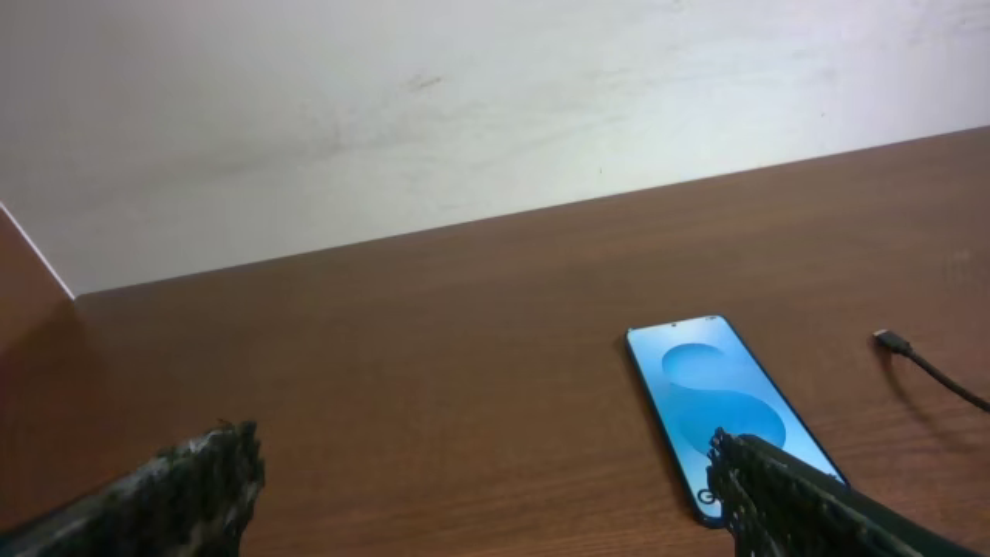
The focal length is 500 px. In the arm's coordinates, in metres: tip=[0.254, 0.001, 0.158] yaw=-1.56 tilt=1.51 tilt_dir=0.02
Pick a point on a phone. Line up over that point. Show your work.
Phone: at (713, 392)
Going straight down, the gripper lands: below the picture
Error right in the picture ≈ 0.107 m
Error up in the picture ≈ 0.170 m
Picture right, in the arm's axes = (cos(yaw), sin(yaw)) = (cos(-1.56), sin(-1.56)) = (0.011, -1.000)
Picture up, in the arm's axes = (-sin(yaw), cos(yaw)) = (1.000, 0.011)
Move = error right * picture right + error up * picture up = 0.107 * (0.011, -1.000) + 0.170 * (1.000, 0.011) = (0.171, -0.105) m
New position = tip + move = (0.254, 0.001) + (0.171, -0.105) = (0.425, -0.104) m
Length of the move = sqrt(0.171^2 + (-0.105)^2) = 0.201 m
Lined up before moving (within 0.02 m)? 0.201 >= 0.02, so no
